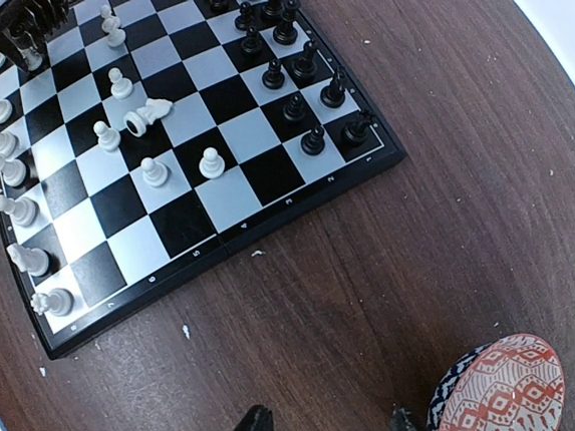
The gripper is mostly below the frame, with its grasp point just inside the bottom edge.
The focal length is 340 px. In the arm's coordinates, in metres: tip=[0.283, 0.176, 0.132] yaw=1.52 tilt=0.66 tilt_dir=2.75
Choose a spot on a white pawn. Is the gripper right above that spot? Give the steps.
White pawn: pixel (212, 164)
Where the gripper would land: (283, 360)
Gap right in the image ≈ -0.046 m
Gap up in the image ≈ 0.117 m
Image right, in the arm's axes = (cos(yaw), sin(yaw)) = (cos(1.52), sin(1.52)) = (0.051, 0.999)
Image up, in the arm's axes = (-sin(yaw), cos(yaw)) = (-0.999, 0.051)
Move = gap right · image right + gap up · image up = -0.046 · (0.051, 0.999) + 0.117 · (-0.999, 0.051) = (-0.119, -0.040) m
New position = tip + move = (0.283, 0.176) + (-0.119, -0.040) = (0.164, 0.136) m
Distance to move = √((-0.119)² + (-0.040)²) = 0.126 m
Lined up (within 0.02 m)? 0.126 ≥ 0.02, so no
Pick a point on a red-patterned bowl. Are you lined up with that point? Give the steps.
Red-patterned bowl: pixel (502, 416)
Where the gripper would land: (283, 360)
Gap right in the image ≈ 0.167 m
Gap up in the image ≈ -0.063 m
Image right, in the arm's axes = (cos(yaw), sin(yaw)) = (cos(1.52), sin(1.52)) = (0.051, 0.999)
Image up, in the arm's axes = (-sin(yaw), cos(yaw)) = (-0.999, 0.051)
Move = gap right · image right + gap up · image up = 0.167 · (0.051, 0.999) + (-0.063) · (-0.999, 0.051) = (0.071, 0.164) m
New position = tip + move = (0.283, 0.176) + (0.071, 0.164) = (0.354, 0.340) m
Distance to move = √(0.071² + 0.164²) = 0.179 m
Lined up (within 0.02 m)? 0.179 ≥ 0.02, so no
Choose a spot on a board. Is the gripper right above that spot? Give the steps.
Board: pixel (124, 241)
Where the gripper would land: (283, 360)
Gap right in the image ≈ -0.100 m
Gap up in the image ≈ 0.072 m
Image right, in the arm's axes = (cos(yaw), sin(yaw)) = (cos(1.52), sin(1.52)) = (0.051, 0.999)
Image up, in the arm's axes = (-sin(yaw), cos(yaw)) = (-0.999, 0.051)
Move = gap right · image right + gap up · image up = -0.100 · (0.051, 0.999) + 0.072 · (-0.999, 0.051) = (-0.077, -0.096) m
New position = tip + move = (0.283, 0.176) + (-0.077, -0.096) = (0.206, 0.080) m
Distance to move = √((-0.077)² + (-0.096)²) = 0.123 m
Lined up (within 0.02 m)? 0.123 ≥ 0.02, so no
